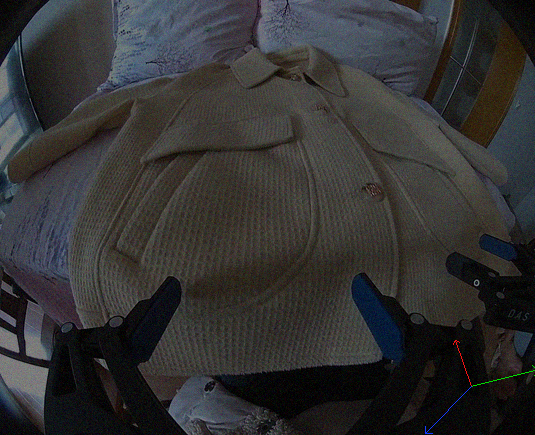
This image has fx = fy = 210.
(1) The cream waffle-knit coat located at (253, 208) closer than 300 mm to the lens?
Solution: Yes.
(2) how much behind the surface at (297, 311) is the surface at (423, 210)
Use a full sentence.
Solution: The extra depth of the surface at (423, 210) over the surface at (297, 311) is 44 mm.
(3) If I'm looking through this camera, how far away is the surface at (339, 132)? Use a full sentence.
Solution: From the viewpoint of this photo, the surface at (339, 132) is 225 mm away.
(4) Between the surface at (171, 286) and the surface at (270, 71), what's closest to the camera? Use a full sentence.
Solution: Measured from the camera, the closer of the surface at (171, 286) and the surface at (270, 71) is the surface at (171, 286).
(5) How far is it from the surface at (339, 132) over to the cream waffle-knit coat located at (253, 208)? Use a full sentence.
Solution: The real-world distance between the surface at (339, 132) and the cream waffle-knit coat located at (253, 208) is approximately 154 mm.
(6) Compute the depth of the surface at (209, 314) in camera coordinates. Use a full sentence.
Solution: From where the picture was taken, the surface at (209, 314) is about 115 mm away.
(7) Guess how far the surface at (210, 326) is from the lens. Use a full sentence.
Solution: From the look of it, the surface at (210, 326) is 115 mm from the camera.
